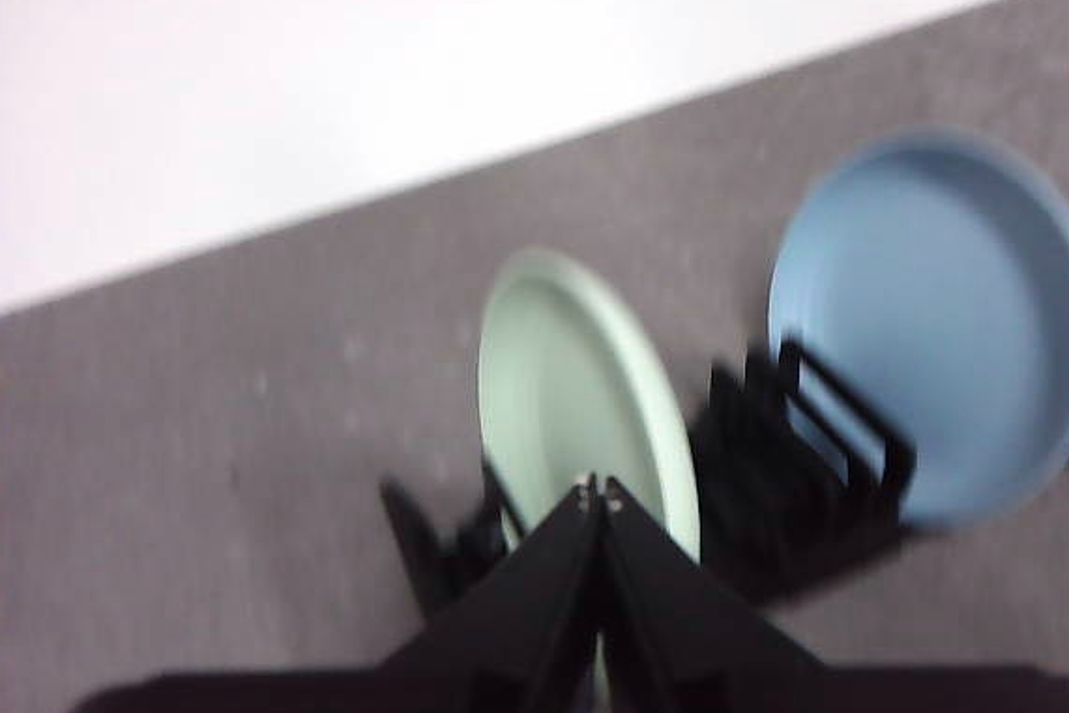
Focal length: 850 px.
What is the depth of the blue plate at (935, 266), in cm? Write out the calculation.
Actual size ≈ 18.7 cm
Edges: (839, 169), (1064, 463)
Apparent size = √((1064 − 839)² + (463 − 169)²) = 370 px
Distance from the camera = focal length × actual size ÷ apparent size = 850 × 18.7 ÷ 370 = 43.0 cm
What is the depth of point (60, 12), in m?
0.611
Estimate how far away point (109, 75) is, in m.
0.646
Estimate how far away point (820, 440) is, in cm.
44.2
